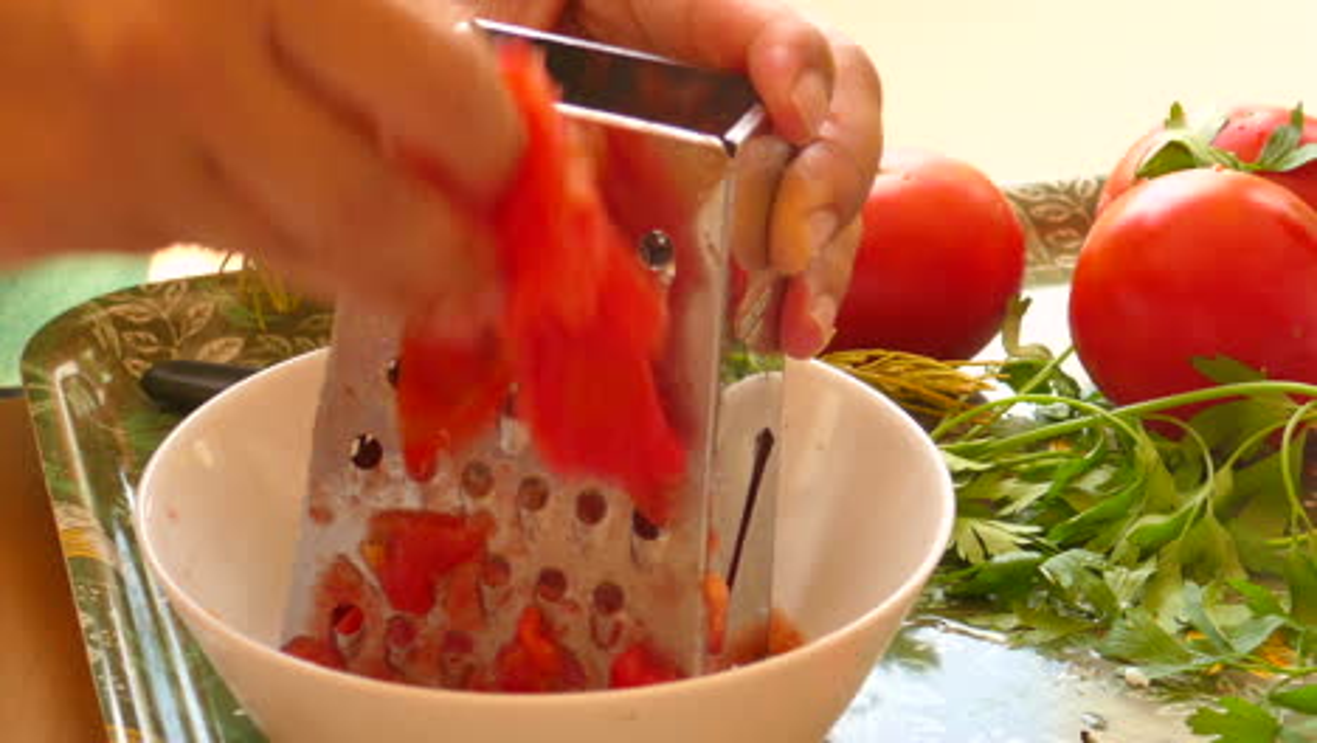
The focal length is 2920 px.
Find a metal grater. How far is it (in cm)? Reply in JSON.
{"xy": [541, 513], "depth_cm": 72.7}
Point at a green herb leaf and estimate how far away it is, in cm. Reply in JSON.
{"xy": [997, 575], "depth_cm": 82.9}
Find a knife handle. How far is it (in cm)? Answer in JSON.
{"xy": [189, 381], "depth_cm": 94.1}
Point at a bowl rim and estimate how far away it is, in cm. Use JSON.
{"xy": [533, 699], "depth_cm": 66.5}
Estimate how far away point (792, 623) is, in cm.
81.8
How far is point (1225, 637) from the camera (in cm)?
80.3
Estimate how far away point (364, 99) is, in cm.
57.2
